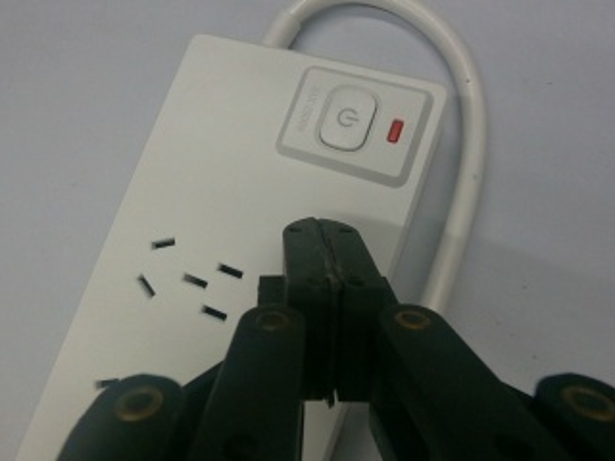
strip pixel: (x=193, y=164)
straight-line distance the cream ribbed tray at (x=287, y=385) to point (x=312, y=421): Not in this picture
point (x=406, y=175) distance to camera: 11.3 centimeters
